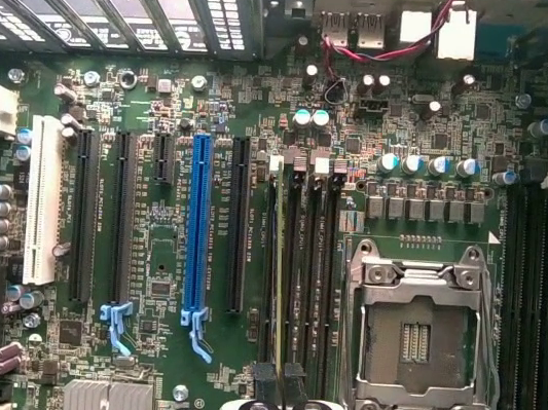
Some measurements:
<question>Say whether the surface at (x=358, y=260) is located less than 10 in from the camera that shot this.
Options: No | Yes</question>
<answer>Yes</answer>
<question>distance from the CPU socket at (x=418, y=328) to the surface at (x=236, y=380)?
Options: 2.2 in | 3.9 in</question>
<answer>3.9 in</answer>
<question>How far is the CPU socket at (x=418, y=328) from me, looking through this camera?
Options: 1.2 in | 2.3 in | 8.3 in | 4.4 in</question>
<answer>8.3 in</answer>
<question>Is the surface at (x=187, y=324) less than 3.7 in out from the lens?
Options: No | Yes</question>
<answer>No</answer>
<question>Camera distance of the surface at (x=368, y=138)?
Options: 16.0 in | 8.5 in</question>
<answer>8.5 in</answer>
